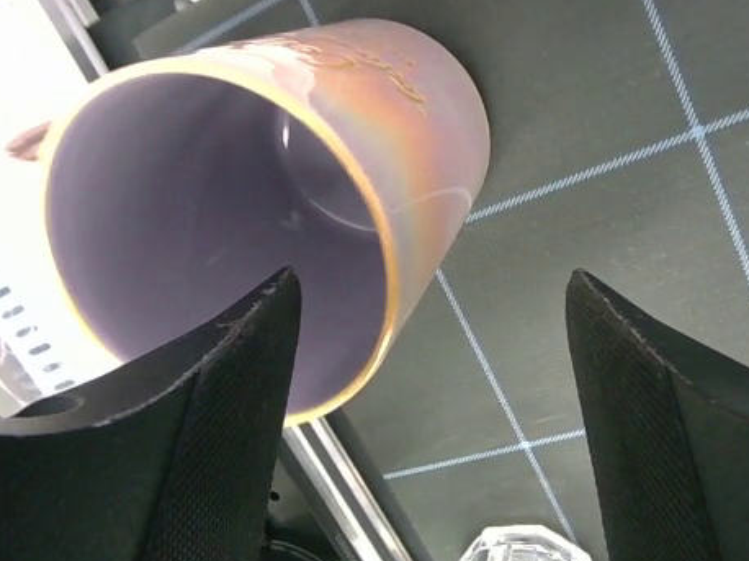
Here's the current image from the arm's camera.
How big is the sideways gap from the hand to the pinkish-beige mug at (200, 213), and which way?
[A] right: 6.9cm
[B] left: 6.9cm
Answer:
B
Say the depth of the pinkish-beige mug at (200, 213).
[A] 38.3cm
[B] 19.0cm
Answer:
B
